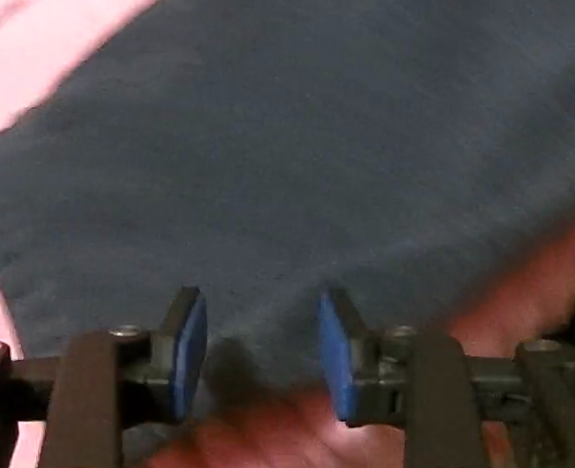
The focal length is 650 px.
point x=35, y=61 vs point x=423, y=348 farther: point x=35, y=61
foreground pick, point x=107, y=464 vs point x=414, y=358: point x=107, y=464
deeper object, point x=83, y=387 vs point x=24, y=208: point x=24, y=208
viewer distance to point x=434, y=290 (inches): 6.2
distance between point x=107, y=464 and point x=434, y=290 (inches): 4.2
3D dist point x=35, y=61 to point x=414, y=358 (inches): 11.0
